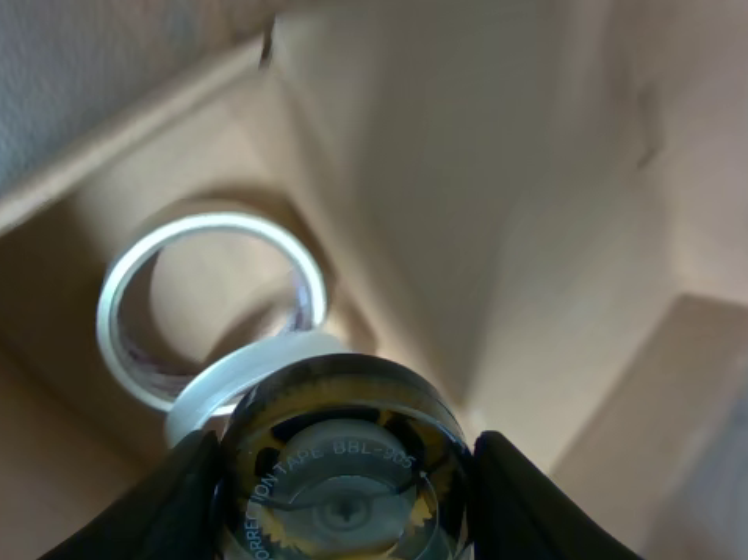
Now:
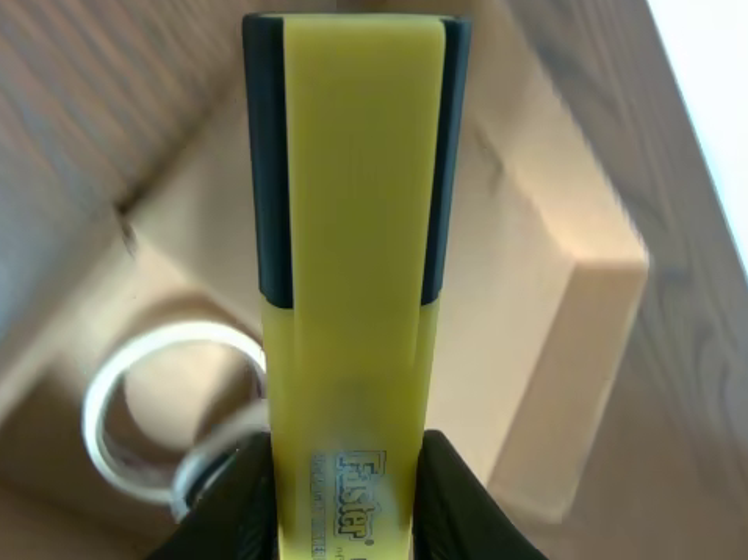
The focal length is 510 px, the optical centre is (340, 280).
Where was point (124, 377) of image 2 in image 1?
[157, 256]
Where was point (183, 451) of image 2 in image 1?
[194, 363]
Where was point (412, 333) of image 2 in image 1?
moved
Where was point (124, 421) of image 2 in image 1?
[140, 308]
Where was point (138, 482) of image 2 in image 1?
[136, 379]
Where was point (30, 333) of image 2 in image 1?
[72, 172]
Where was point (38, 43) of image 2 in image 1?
out of view
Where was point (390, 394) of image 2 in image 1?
moved
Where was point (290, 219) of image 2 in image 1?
moved
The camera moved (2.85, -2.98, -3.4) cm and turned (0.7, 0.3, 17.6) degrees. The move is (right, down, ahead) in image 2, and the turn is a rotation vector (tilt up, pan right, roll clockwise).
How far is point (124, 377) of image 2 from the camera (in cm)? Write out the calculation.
Same point in image 1: (157, 256)
Lens distortion: small
Corrected for the turn = (157, 256) rotated by (-0.7, -0.3, -17.6) degrees = (156, 319)
Parallax in y = 319 - 377 = -58 px
Pixels from centre = 319 - 280 = 39 px
Depth = (focal length × move down - pixels from centre × move ahead) / parallax = (510 × (-2.98) - 39 × (-3.4)) / (-58) = (-1519.8 - (-132.6)) / (-58) = -1387.2 / (-58) = 23.9 cm
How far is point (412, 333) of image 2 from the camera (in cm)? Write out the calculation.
Same point in image 1: it moved, so can't triangulate
Depth ≈ 6.9 cm
